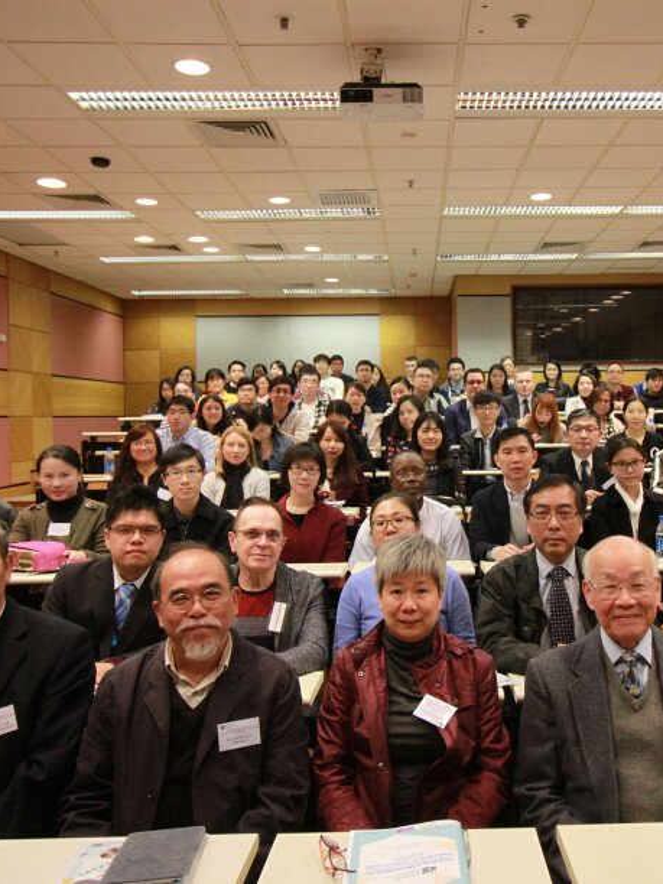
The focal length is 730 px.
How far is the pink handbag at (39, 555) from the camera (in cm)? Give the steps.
Endpoints: (10, 551), (69, 551)
Actual size ~ 33.0 cm
Apparent size = 69 - 10 = 59 px
Distance = focal length * actual size / apparent size = 730 * 33.0 / 59 = 408.3 cm
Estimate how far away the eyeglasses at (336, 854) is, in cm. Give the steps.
Endpoints: (329, 835), (338, 879)
Actual size ~ 9.4 cm
Apparent size = sqrt((338 - 329)**2 + (879 - 835)**2) = 45 px
Distance = focal length * actual size / apparent size = 730 * 9.4 / 45 = 152.5 cm
